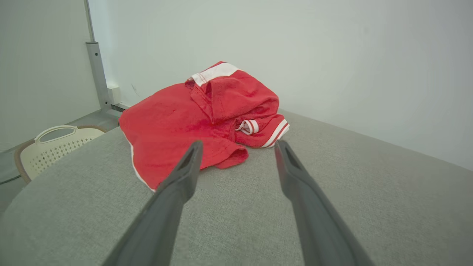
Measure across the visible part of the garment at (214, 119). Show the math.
Actual size ≈ 26.8 cm
Edges: (132, 159), (273, 92)
Apparent size = √((273 - 132)² + (159 - 92)²) = 156 px
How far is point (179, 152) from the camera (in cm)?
25.1
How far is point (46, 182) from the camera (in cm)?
23.4
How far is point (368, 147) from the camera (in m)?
0.38
